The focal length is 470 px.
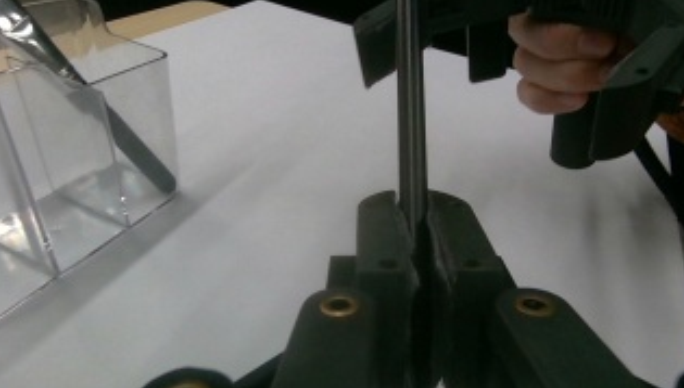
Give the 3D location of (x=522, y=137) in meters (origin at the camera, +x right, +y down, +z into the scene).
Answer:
(0.155, -0.049, 0.399)

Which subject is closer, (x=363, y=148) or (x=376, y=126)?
(x=363, y=148)

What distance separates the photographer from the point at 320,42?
0.523 meters

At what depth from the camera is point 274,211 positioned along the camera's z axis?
0.283m

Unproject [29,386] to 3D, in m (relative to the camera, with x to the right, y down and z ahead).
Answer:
(-0.118, 0.073, 0.182)

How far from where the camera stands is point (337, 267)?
0.090 meters

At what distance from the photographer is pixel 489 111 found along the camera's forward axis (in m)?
0.433

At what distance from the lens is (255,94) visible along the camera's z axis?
40.3cm

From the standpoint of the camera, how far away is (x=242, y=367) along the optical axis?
7.80 inches

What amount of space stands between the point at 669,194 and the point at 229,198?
30.9cm

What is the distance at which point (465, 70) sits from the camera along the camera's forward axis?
0.507 meters

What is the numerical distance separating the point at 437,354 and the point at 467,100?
0.393 meters

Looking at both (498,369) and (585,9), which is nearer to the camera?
(498,369)

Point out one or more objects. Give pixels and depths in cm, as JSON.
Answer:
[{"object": "organizer", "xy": [22, 183], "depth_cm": 18.9}, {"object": "handle", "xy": [409, 83], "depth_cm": 10.2}]

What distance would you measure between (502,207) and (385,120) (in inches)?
5.04

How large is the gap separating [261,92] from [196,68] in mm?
71

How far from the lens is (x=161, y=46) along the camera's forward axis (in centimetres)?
45.9

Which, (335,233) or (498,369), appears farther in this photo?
(335,233)
